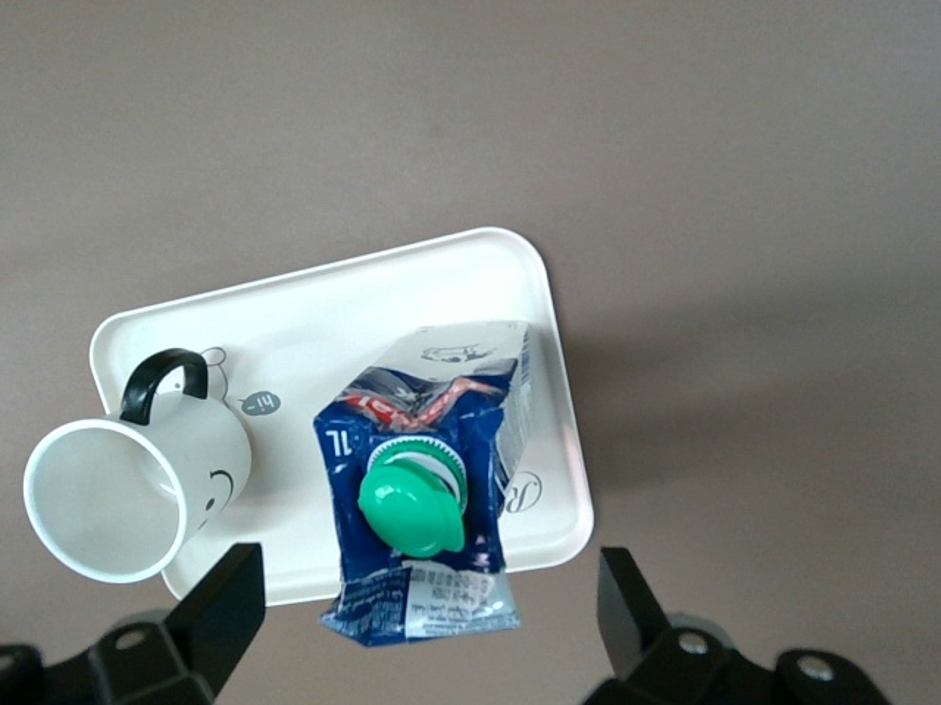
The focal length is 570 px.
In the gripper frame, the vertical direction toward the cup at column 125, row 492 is down.
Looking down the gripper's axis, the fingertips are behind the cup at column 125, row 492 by 17.7 centimeters.
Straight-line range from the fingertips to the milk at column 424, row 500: 2.0 centimeters.
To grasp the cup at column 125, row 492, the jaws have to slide left.
